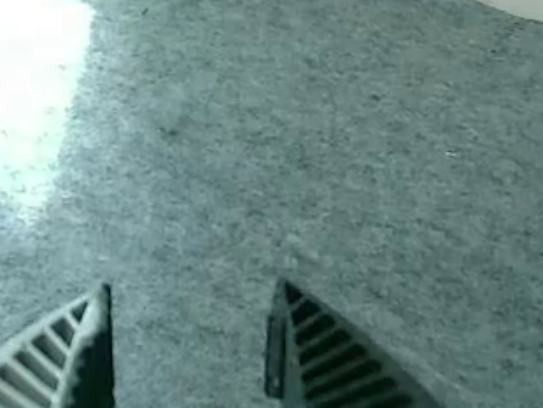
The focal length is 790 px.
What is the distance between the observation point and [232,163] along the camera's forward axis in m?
0.349

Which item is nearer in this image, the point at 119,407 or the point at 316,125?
the point at 119,407

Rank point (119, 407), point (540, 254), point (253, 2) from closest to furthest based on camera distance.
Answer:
point (119, 407) < point (540, 254) < point (253, 2)

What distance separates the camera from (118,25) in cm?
42.1

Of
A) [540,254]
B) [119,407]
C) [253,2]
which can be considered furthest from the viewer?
[253,2]

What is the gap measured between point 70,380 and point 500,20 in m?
0.440

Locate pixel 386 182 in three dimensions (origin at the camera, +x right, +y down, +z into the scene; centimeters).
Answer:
(5.1, -0.9, 35.7)

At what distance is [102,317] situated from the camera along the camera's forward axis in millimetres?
120

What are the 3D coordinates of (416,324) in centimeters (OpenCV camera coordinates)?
(5.3, 4.4, 29.8)

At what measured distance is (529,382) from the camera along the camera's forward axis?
29.0 cm

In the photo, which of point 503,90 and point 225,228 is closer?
point 225,228

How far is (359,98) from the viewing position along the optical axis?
0.404 meters

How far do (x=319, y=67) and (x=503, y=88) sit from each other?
0.098 m

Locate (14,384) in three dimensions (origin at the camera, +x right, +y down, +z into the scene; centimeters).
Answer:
(-3.3, 2.3, 10.0)

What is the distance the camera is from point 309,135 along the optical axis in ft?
1.226

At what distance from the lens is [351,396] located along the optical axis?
105 mm

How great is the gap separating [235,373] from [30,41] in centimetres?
22.2

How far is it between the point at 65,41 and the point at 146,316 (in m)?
0.187

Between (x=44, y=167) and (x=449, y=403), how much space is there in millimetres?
183

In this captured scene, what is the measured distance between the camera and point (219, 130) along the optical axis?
14.40 inches

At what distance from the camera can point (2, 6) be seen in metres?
0.417

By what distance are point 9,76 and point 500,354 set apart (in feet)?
0.819
